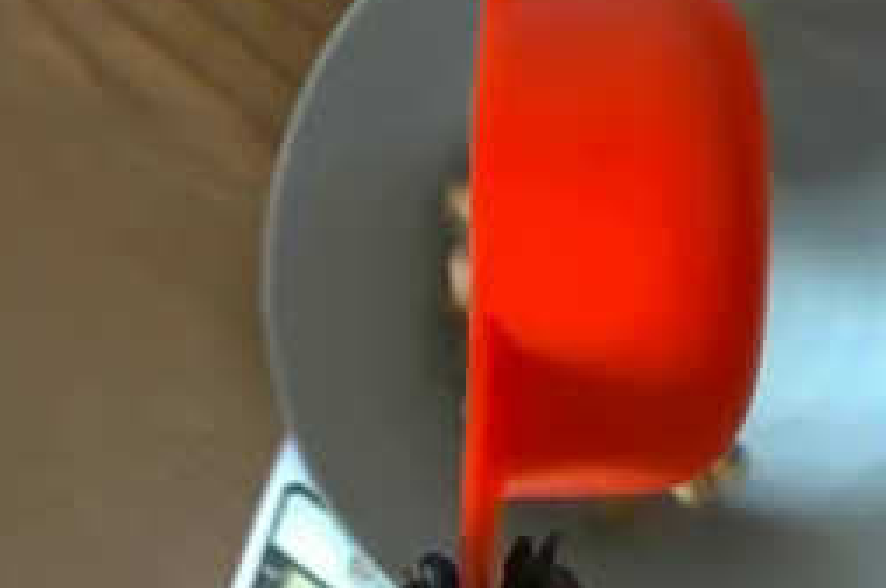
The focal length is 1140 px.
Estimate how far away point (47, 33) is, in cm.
34.2
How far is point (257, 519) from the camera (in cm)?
26.4
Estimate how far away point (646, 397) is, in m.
0.10
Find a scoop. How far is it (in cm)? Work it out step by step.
Pixel: (618, 183)
Opposite edges: (474, 292), (761, 301)
Span in pixels = √((761 − 474)² + (301 − 292)²) = 287 px
True span ≈ 2.6 cm
Distance from the camera = focal length × true span / span in pixels = 1140 × 2.6 / 287 = 10.3 cm
